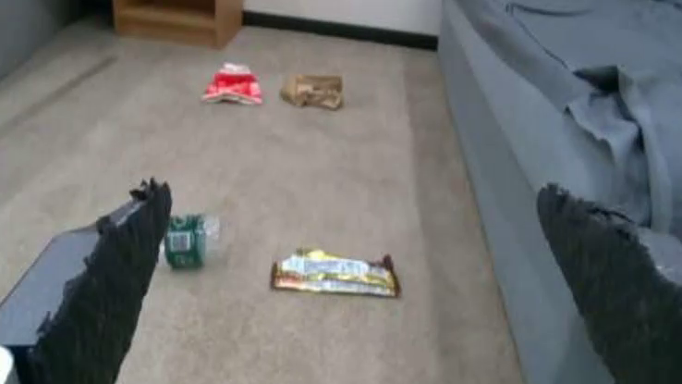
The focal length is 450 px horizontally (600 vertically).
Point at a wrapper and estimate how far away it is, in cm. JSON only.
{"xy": [334, 273], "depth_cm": 76.0}
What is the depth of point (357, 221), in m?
0.887
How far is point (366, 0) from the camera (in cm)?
183.5
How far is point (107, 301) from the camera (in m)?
0.085
